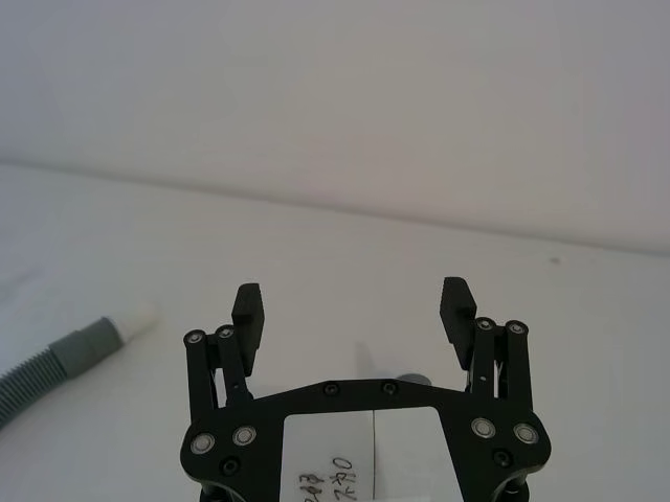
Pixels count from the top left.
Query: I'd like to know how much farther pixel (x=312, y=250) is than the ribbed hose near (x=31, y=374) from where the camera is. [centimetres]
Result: 15 cm
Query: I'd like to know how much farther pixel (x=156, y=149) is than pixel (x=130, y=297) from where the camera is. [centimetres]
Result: 12 cm
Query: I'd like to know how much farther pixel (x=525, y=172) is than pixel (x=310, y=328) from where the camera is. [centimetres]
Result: 7 cm
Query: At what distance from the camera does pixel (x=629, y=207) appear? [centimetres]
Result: 42 cm
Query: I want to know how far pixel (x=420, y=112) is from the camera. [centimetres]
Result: 39 cm
